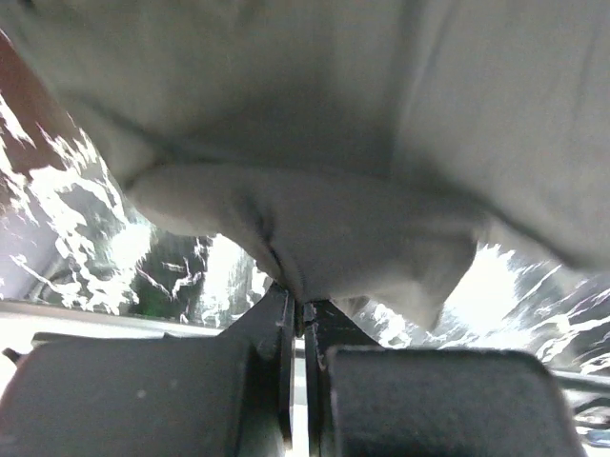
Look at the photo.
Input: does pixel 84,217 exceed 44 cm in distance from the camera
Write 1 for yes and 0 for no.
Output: 0
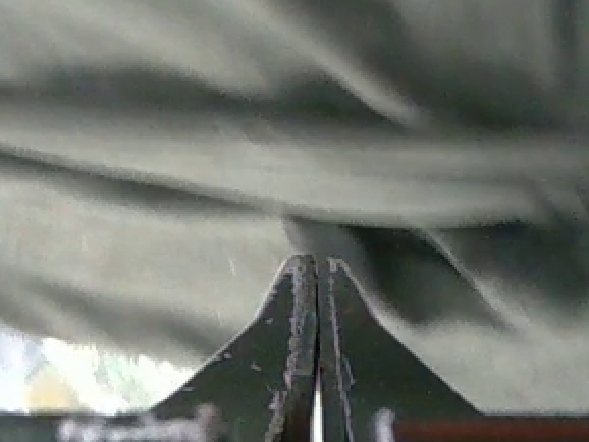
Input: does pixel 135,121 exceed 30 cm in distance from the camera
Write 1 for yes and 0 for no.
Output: 0
